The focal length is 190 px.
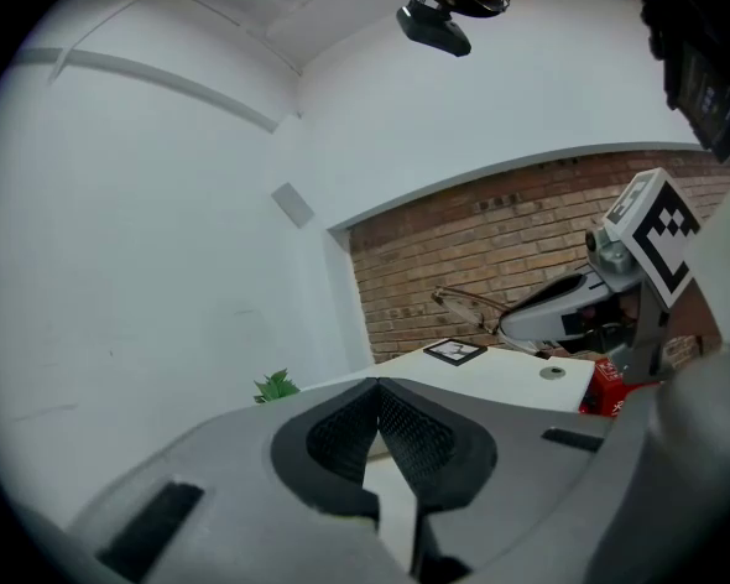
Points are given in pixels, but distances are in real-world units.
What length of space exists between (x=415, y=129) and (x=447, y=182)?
0.998ft

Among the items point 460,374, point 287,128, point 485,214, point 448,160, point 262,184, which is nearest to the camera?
point 460,374

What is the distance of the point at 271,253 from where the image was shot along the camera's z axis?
0.813 metres

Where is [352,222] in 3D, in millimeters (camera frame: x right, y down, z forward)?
(-69, -359, 919)

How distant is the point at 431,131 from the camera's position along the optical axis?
628 millimetres

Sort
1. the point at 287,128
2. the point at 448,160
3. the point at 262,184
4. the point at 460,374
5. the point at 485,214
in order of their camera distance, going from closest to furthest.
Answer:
the point at 460,374 → the point at 448,160 → the point at 485,214 → the point at 262,184 → the point at 287,128

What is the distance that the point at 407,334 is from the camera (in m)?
0.930

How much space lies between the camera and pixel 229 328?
604 millimetres

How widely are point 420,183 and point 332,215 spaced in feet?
1.514

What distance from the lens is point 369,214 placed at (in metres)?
0.871

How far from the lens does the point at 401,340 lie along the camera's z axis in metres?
0.950

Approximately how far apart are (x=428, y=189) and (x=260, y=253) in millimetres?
786

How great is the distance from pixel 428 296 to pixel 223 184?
1.062 m

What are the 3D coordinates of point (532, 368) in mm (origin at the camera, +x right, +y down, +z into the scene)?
(446, 209, 373)

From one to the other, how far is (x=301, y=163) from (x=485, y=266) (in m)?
1.138

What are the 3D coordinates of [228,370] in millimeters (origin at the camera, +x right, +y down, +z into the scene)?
(-489, 281, 561)

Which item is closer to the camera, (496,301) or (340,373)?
(496,301)

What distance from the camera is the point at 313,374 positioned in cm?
87.4

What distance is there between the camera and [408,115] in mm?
659

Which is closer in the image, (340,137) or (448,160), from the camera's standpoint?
(448,160)

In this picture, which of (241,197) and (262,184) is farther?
(262,184)

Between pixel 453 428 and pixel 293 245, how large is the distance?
1.007 meters

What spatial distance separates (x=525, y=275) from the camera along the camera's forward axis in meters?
0.632
